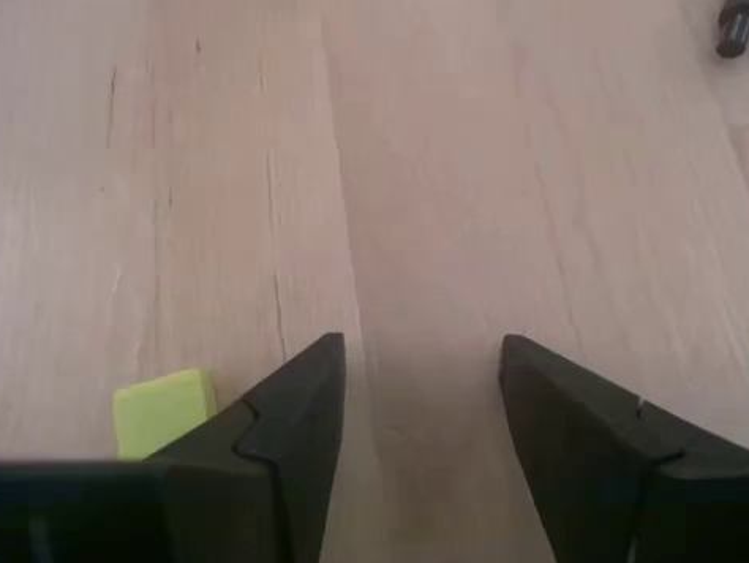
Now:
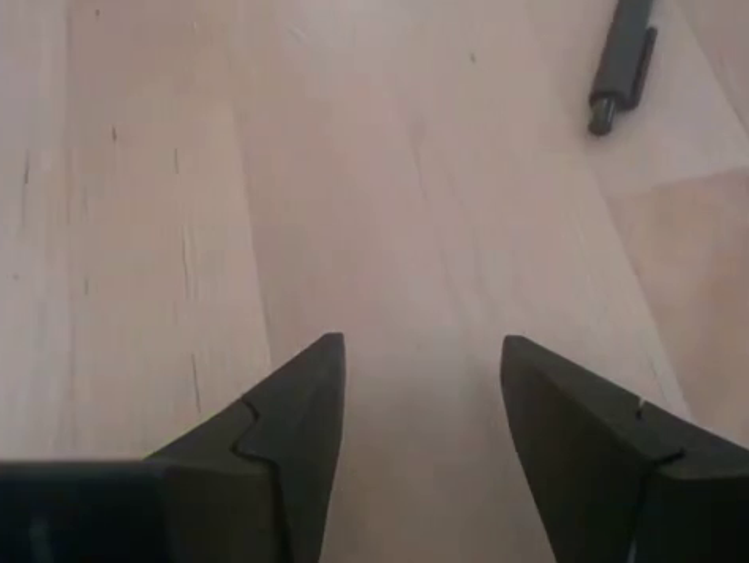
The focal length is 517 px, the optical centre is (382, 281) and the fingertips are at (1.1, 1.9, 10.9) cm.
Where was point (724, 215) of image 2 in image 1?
out of view
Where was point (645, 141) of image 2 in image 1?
out of view
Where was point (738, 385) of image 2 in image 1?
out of view
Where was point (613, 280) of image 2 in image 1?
[735, 225]
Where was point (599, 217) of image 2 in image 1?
[723, 151]
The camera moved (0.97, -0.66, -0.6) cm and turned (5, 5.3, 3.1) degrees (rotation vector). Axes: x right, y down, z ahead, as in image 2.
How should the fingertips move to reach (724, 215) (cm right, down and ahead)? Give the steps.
Same point in image 1: out of view, so can't triangulate
Depth ≈ 13.5 cm
Right of the camera = (x - centre x) · depth / focal length = (724 - 382) · 13.5 / 517 = 8.9 cm
Down from the camera = (y - centre y) · depth / focal length = (215 - 281) · 13.5 / 517 = -1.7 cm
Offset = (right, down, depth) - fingertips = (8.9, -1.7, 13.5) - (1.1, 1.9, 10.9) = (7.8, -3.6, 2.6) cm
Between the fingers? no
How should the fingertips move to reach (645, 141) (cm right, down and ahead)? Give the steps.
Same point in image 1: out of view, so can't triangulate
Depth ≈ 14.3 cm
Right of the camera = (x - centre x) · depth / focal length = (645 - 382) · 14.3 / 517 = 7.3 cm
Down from the camera = (y - centre y) · depth / focal length = (141 - 281) · 14.3 / 517 = -3.9 cm
Offset = (right, down, depth) - fingertips = (7.3, -3.9, 14.3) - (1.1, 1.9, 10.9) = (6.2, -5.8, 3.4) cm
Between the fingers? no
